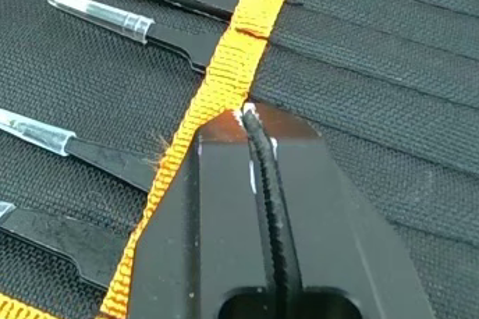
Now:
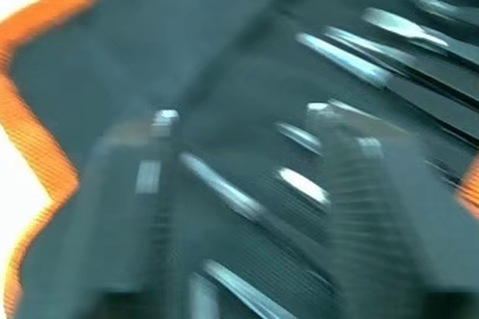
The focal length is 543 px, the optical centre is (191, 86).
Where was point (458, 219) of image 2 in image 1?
on the gripper
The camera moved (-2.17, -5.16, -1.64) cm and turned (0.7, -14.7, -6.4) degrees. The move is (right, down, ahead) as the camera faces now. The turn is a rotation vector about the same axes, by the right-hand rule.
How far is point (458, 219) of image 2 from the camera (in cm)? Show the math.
Match in image 1: it moves with the camera, so can't triangulate
Depth by eye ≈ 6.4 cm
